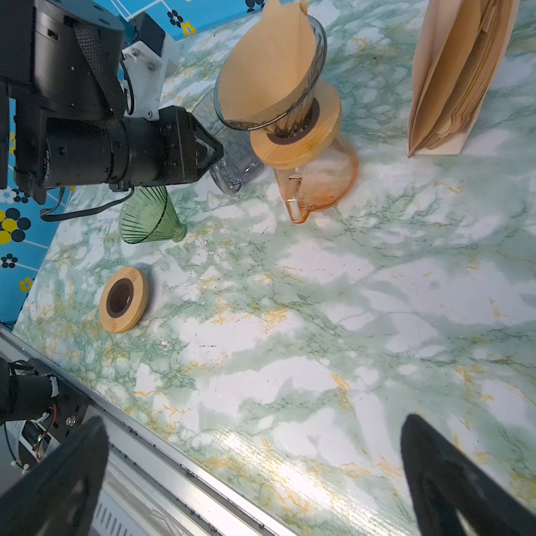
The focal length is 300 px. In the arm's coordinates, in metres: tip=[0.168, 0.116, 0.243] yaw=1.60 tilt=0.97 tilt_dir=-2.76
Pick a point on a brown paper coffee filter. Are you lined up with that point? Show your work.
Brown paper coffee filter: at (260, 58)
Spot straight below the gripper: (360, 411)
Offset right in the picture ≈ -0.029 m
Offset up in the picture ≈ 0.291 m
Picture right, in the arm's axes = (cos(yaw), sin(yaw)) = (cos(1.60), sin(1.60)) = (-0.029, 1.000)
Picture up, in the arm's axes = (-sin(yaw), cos(yaw)) = (-1.000, -0.029)
Move = offset right * picture right + offset up * picture up = -0.029 * (-0.029, 1.000) + 0.291 * (-1.000, -0.029) = (-0.290, -0.037) m
New position = tip + move = (0.168, 0.116) + (-0.290, -0.037) = (-0.122, 0.079) m
Length of the move = sqrt((-0.290)^2 + (-0.037)^2) = 0.292 m
Lined up (within 0.02 m)? 0.292 >= 0.02, so no
